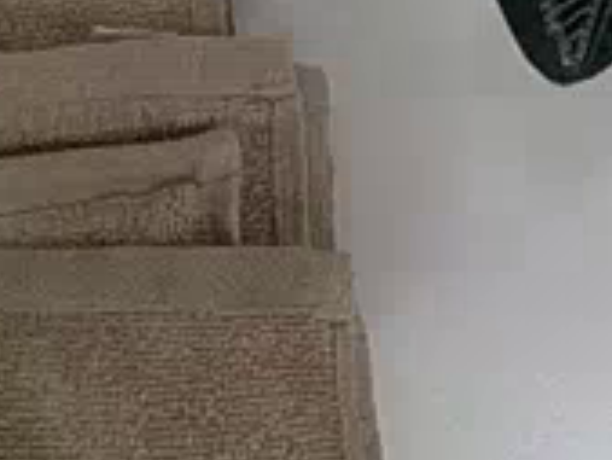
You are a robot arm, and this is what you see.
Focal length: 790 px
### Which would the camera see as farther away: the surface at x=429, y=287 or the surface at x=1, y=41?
The surface at x=429, y=287.

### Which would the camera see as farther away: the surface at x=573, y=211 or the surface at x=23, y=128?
The surface at x=573, y=211.

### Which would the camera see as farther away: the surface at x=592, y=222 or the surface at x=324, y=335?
The surface at x=592, y=222.

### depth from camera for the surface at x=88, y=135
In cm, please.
19.9 cm.

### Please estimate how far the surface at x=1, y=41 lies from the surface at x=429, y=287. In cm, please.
14.7 cm.

